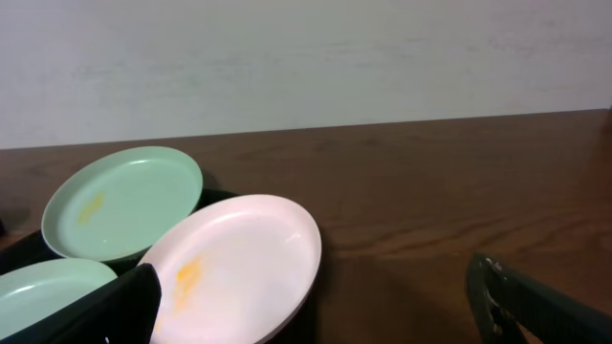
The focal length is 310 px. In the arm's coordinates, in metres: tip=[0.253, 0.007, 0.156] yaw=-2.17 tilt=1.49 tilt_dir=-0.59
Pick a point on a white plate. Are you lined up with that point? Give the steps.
White plate: at (239, 272)
Going straight down, the gripper lands: below the picture
Offset right in the picture ≈ -0.077 m
Offset up in the picture ≈ 0.148 m
Picture right, in the arm's axes = (cos(yaw), sin(yaw)) = (cos(-2.17), sin(-2.17)) = (-0.564, -0.826)
Picture up, in the arm's axes = (-sin(yaw), cos(yaw)) = (0.826, -0.564)
Move = offset right × picture right + offset up × picture up = -0.077 × (-0.564, -0.826) + 0.148 × (0.826, -0.564) = (0.166, -0.020) m
Target = tip + move = (0.253, 0.007) + (0.166, -0.020) = (0.419, -0.013) m
Distance to move = √(0.166² + (-0.020)²) = 0.167 m
Lined up (within 0.02 m)? 0.167 ≥ 0.02, so no
